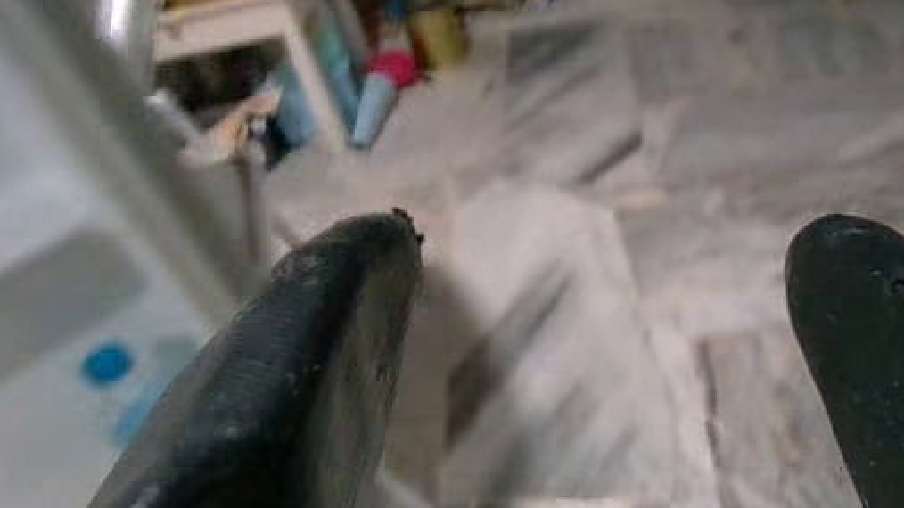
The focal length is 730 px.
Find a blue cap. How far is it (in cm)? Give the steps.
Position in the image: (111, 360)
Opposite edges: (90, 380), (124, 346)
Apparent size = √((124 - 90)² + (380 - 346)²) = 48 px
Actual size ≈ 3.3 cm
Depth = focal length · actual size / apparent size = 730 · 3.3 / 48 = 50.2 cm
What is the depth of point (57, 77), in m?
0.392
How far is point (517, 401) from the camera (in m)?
1.064
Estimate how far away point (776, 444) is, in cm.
94.7
